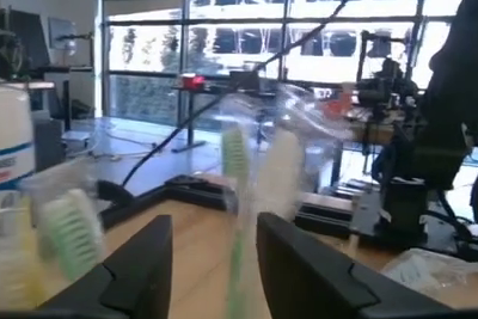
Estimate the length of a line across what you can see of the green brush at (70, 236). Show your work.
Physical size ≈ 1.7 cm
Endpoints: (53, 245), (99, 221)
Size in pixels = √((99 - 53)² + (245 - 221)²) = 52 px
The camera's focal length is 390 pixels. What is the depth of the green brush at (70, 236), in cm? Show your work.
Distance from the camera = focal length · physical size / size in pixels = 390 · 1.7 / 52 = 12.8 cm
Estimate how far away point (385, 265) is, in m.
0.473
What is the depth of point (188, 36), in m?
4.938
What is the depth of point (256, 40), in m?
4.556
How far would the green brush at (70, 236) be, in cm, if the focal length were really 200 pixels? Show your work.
Distance from the camera = focal length · physical size / size in pixels = 200 · 1.7 / 52 = 6.5 cm
